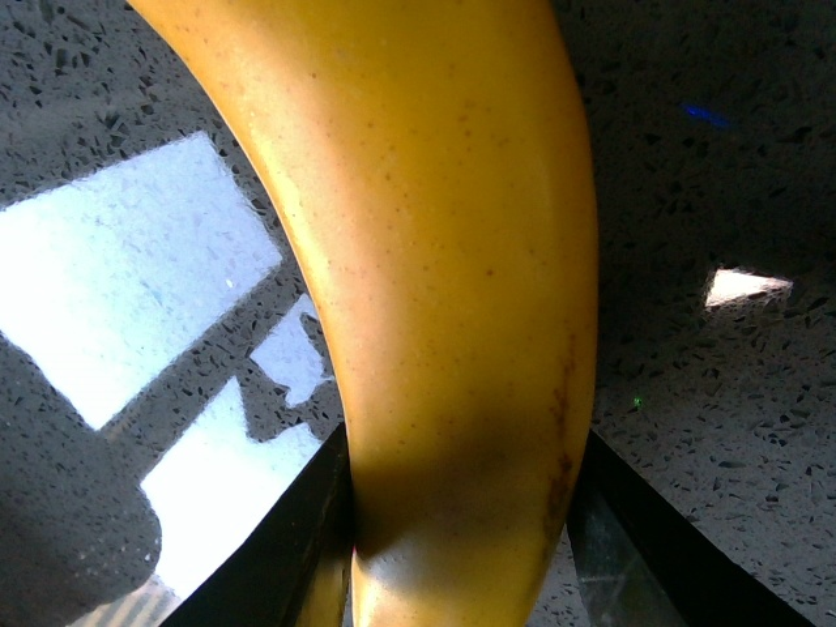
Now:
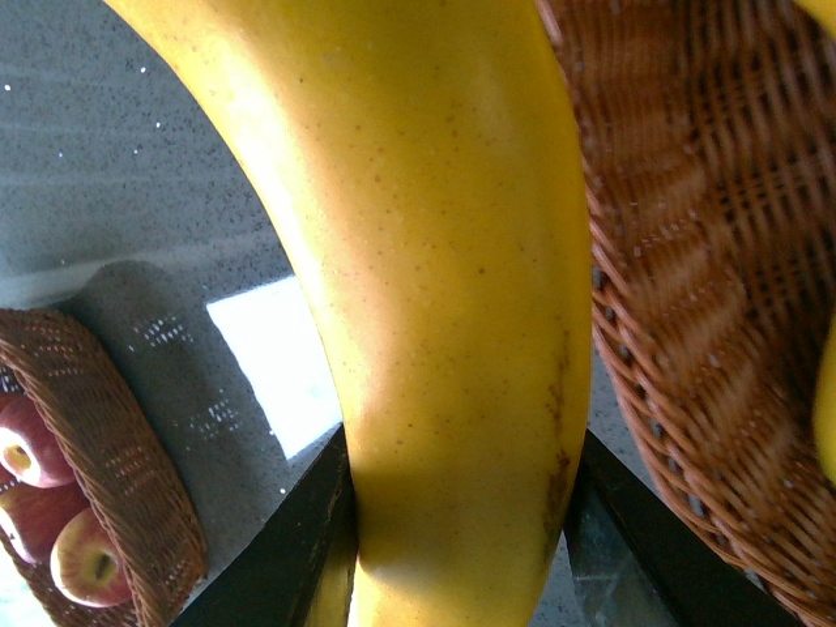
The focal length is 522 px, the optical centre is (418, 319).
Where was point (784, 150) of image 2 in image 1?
out of view
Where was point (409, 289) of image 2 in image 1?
moved
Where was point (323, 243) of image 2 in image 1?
moved
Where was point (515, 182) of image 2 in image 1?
moved
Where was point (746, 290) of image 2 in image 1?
out of view
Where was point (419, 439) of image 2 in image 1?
moved
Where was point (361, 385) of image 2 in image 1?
moved
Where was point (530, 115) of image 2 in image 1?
moved
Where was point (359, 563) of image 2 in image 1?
moved
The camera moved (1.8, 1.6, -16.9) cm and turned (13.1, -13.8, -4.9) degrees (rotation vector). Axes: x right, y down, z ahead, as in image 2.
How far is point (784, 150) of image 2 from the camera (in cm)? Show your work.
In image 1: out of view, so can't triangulate
Estimated depth ≈ 16.9 cm
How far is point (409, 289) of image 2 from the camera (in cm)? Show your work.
In image 1: it moved, so can't triangulate
Estimated depth ≈ 6.8 cm
